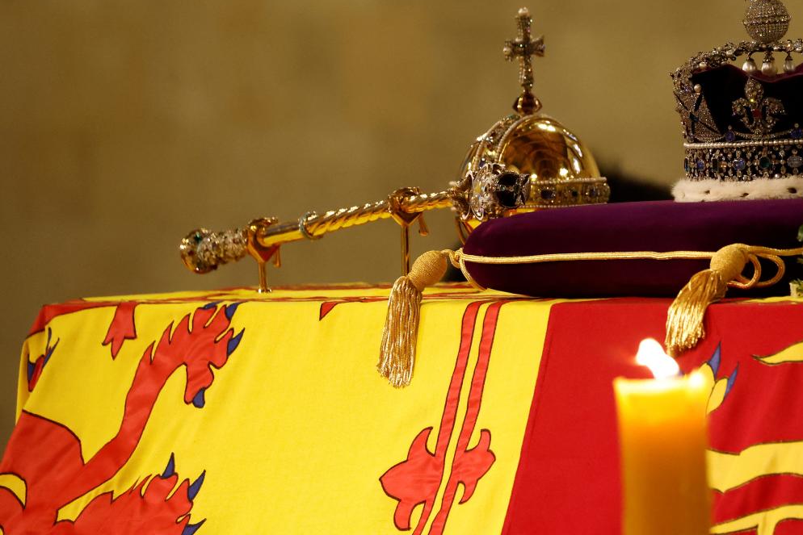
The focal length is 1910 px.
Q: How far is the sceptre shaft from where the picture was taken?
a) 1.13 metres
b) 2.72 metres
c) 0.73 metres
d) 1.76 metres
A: b) 2.72 metres
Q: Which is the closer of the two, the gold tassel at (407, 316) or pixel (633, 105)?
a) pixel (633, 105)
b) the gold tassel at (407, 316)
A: b) the gold tassel at (407, 316)
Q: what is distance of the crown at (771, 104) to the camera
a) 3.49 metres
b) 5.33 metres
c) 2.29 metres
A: c) 2.29 metres
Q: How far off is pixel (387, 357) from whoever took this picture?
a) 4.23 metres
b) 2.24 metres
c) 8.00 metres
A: b) 2.24 metres
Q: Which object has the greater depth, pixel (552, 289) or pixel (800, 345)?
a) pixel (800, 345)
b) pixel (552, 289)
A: b) pixel (552, 289)
